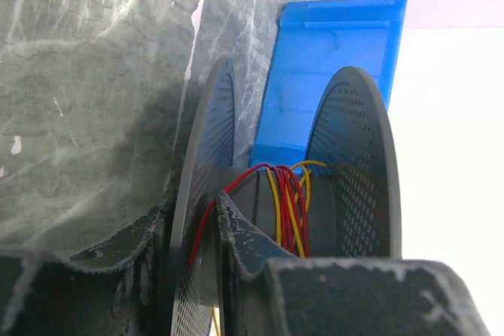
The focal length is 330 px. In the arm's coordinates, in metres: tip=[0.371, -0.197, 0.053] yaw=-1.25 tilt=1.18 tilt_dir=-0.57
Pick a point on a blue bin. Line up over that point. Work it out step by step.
Blue bin: pixel (338, 34)
Spot straight below the gripper: (121, 178)
Gap right in the picture: about 0.217 m
Gap up in the picture: about 0.088 m
Picture right, in the arm's axes = (cos(yaw), sin(yaw)) = (cos(-1.25), sin(-1.25)) = (0.315, -0.949)
Picture up, in the arm's axes = (-sin(yaw), cos(yaw)) = (0.949, 0.315)
Move = gap right * picture right + gap up * picture up = 0.217 * (0.315, -0.949) + 0.088 * (0.949, 0.315) = (0.152, -0.178) m
Target = tip + move = (0.371, -0.197) + (0.152, -0.178) = (0.523, -0.375) m
Length of the move = sqrt(0.152^2 + (-0.178)^2) = 0.234 m
Lined up before the move (within 0.02 m)? 0.234 >= 0.02, so no
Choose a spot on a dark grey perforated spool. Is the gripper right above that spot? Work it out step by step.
Dark grey perforated spool: pixel (355, 130)
Spot straight below the gripper: (121, 178)
Gap right in the picture: about 0.057 m
Gap up in the picture: about 0.026 m
Picture right, in the arm's axes = (cos(yaw), sin(yaw)) = (cos(-1.25), sin(-1.25)) = (0.315, -0.949)
Picture up, in the arm's axes = (-sin(yaw), cos(yaw)) = (0.949, 0.315)
Move = gap right * picture right + gap up * picture up = 0.057 * (0.315, -0.949) + 0.026 * (0.949, 0.315) = (0.043, -0.046) m
Target = tip + move = (0.371, -0.197) + (0.043, -0.046) = (0.414, -0.243) m
Length of the move = sqrt(0.043^2 + (-0.046)^2) = 0.063 m
Lined up (within 0.02 m)? 0.063 >= 0.02, so no
